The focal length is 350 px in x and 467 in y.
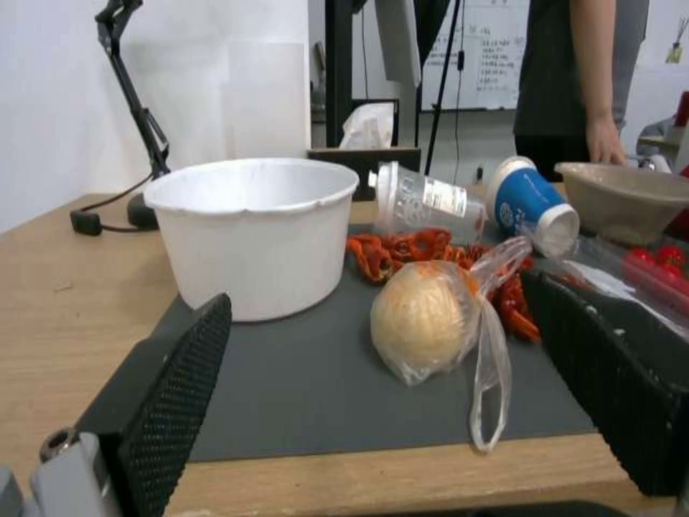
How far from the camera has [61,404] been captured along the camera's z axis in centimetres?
26.0

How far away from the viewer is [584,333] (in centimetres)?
9.2

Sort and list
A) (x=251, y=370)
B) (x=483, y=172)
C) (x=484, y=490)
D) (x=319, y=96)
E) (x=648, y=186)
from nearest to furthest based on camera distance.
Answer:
(x=484, y=490) < (x=251, y=370) < (x=648, y=186) < (x=319, y=96) < (x=483, y=172)

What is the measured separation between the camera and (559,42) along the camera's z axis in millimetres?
1031

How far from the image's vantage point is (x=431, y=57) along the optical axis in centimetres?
236.8

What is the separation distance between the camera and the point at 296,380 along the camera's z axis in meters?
0.28

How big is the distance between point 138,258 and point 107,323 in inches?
5.90

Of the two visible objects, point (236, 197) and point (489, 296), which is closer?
point (489, 296)

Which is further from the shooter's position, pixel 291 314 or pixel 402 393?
pixel 291 314

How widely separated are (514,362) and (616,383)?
0.749ft

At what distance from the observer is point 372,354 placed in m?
0.30

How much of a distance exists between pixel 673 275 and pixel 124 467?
0.48 metres

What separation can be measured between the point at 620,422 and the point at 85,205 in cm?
85.0

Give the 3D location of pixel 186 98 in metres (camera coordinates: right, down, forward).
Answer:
(-0.325, -0.261, 0.728)

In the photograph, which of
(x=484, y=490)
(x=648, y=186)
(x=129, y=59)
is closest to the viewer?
(x=484, y=490)

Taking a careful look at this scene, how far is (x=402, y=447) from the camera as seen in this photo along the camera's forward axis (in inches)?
8.88

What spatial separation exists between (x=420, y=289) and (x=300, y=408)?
4.56 inches

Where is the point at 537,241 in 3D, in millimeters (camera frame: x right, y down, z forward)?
(256, -23, 460)

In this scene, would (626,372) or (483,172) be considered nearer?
(626,372)

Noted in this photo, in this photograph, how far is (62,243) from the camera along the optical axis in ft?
1.73

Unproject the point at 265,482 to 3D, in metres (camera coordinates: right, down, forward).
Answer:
(-0.045, 0.096, 0.207)

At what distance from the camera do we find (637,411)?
0.08 metres

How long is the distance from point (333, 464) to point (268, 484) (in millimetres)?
40
